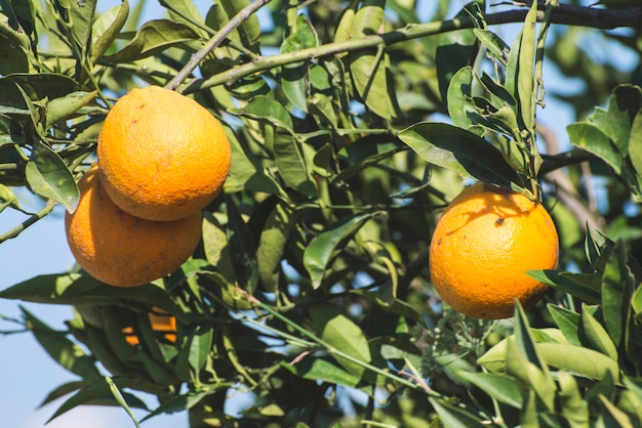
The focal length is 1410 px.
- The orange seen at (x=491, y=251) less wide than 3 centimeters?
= no
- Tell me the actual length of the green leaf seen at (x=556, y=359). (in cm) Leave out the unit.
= 7.2
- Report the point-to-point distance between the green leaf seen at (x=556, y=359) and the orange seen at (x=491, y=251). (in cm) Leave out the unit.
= 10.2
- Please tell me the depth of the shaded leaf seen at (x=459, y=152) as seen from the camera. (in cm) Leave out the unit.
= 82.2
